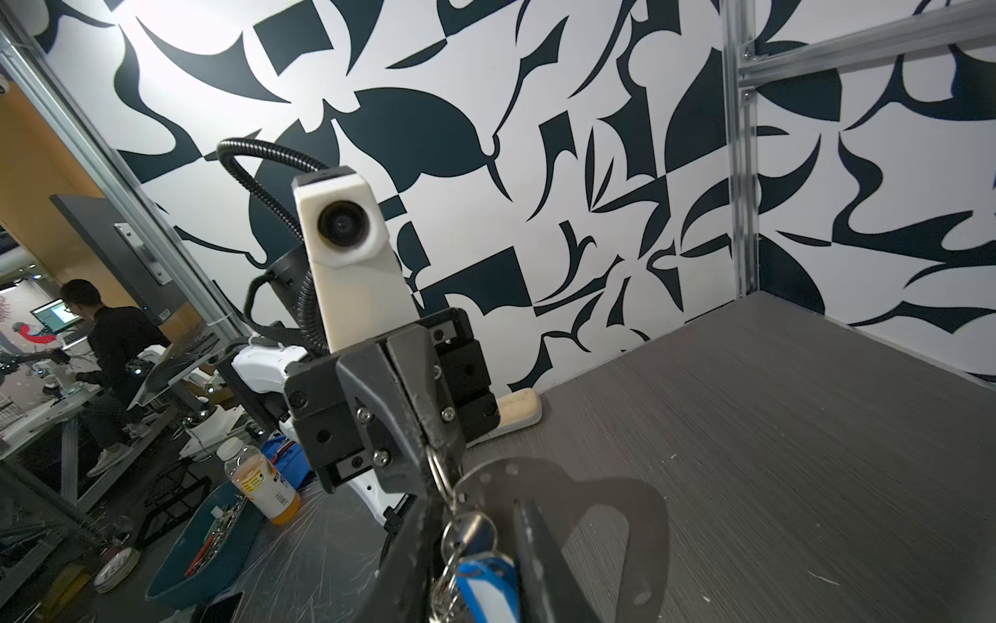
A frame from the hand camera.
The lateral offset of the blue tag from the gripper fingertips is 0.3 cm right.
